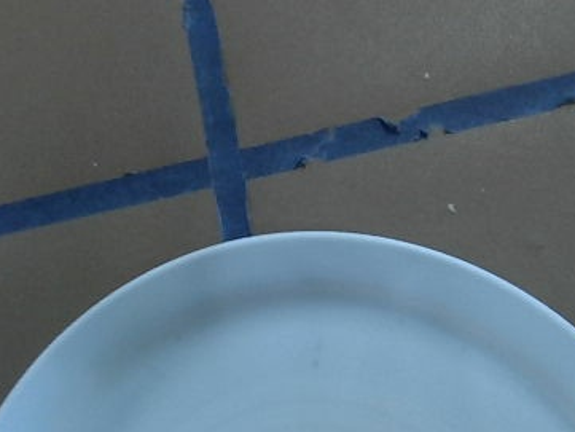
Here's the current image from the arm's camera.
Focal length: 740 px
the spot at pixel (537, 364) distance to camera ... 7.1 inches
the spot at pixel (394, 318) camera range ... 7.7 inches
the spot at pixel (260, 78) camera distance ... 8.9 inches
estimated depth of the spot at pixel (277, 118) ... 8.8 inches
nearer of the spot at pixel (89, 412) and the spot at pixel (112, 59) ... The spot at pixel (89, 412)
